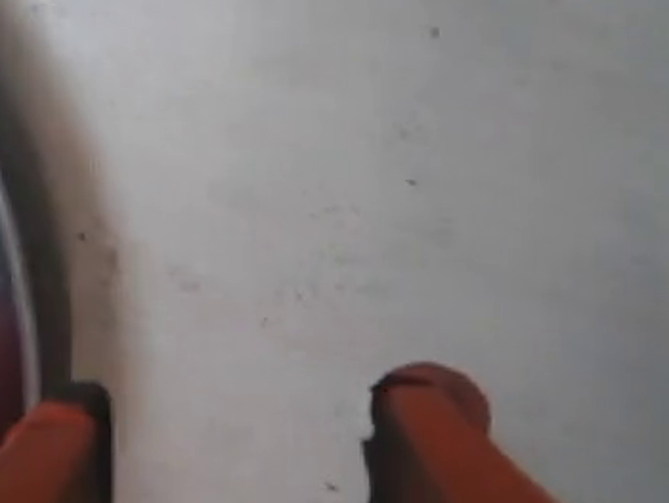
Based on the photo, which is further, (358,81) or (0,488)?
(358,81)

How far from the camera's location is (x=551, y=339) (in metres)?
0.18

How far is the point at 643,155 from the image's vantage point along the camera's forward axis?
0.17m

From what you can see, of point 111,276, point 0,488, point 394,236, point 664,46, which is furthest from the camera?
point 111,276

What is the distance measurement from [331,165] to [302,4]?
33mm

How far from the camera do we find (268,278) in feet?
0.68

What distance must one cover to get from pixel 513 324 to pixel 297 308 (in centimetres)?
4.6

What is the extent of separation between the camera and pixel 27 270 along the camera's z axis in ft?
0.74

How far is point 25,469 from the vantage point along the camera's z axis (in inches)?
3.57

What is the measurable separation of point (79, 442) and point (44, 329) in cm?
14.7

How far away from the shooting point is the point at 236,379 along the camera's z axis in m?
0.22

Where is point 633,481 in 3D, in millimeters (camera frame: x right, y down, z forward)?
(55, 42, 184)

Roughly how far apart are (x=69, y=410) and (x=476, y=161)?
0.10 meters

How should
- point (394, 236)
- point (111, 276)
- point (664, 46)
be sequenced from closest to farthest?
point (664, 46) → point (394, 236) → point (111, 276)

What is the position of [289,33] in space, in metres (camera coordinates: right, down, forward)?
(-0.009, -0.045, 0.193)

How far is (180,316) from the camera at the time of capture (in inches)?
8.59

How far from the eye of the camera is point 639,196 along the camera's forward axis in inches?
6.80

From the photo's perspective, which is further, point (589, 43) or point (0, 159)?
point (0, 159)

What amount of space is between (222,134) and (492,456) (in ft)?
0.40

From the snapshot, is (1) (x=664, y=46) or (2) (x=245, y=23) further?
(2) (x=245, y=23)

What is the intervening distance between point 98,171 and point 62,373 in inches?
2.15

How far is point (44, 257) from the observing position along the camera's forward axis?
23.1cm

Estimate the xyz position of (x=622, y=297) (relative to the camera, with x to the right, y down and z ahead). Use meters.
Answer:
(0.052, 0.008, 0.177)
